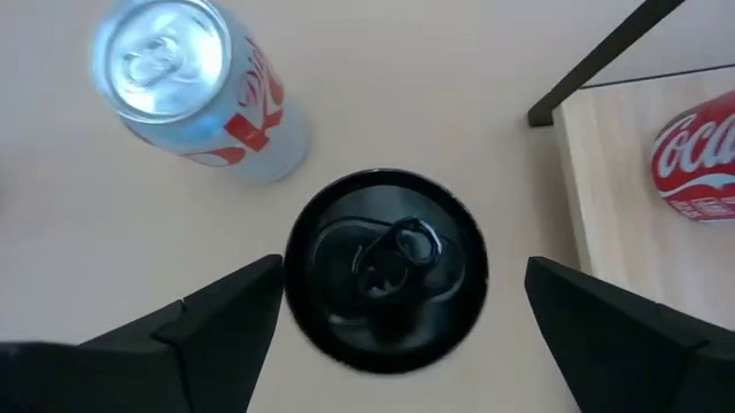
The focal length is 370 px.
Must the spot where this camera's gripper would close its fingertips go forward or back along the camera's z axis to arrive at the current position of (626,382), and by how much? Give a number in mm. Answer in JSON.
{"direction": "back", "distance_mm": 39}

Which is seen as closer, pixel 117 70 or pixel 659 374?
pixel 659 374

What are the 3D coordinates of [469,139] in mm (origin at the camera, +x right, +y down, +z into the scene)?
(66, -48, 254)

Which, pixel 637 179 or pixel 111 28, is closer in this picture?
pixel 111 28

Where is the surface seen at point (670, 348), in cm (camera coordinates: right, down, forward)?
(4.9, 2.3, 6.1)

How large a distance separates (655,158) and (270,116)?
0.20 metres

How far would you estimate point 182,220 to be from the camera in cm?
25.2

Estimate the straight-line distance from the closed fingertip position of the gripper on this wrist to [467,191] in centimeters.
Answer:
15.2

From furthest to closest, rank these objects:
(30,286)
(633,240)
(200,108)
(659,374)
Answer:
1. (30,286)
2. (633,240)
3. (200,108)
4. (659,374)

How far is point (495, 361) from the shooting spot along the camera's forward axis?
23.3cm

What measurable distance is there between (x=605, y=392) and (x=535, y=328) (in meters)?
0.17

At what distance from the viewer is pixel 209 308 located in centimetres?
7.1

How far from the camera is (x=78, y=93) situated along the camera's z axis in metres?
0.27

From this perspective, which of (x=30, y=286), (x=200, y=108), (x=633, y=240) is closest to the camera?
(x=200, y=108)

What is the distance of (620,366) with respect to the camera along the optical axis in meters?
0.07

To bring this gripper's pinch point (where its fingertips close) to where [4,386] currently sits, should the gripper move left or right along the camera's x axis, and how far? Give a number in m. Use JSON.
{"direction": "left", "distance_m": 0.045}

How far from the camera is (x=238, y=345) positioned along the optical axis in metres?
0.08

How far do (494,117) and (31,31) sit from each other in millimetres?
340

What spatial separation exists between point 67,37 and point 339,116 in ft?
0.69

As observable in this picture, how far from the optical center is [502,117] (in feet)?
0.84

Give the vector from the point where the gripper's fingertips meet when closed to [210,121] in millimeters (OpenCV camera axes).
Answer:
(-72, -52, 32)

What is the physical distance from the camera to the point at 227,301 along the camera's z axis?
74 millimetres

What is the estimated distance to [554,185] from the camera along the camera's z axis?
24.8 cm

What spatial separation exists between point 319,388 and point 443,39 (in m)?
0.25

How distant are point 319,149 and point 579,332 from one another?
20.3cm

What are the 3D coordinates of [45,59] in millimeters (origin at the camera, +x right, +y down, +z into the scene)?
(-238, -109, 268)

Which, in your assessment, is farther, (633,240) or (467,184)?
(467,184)
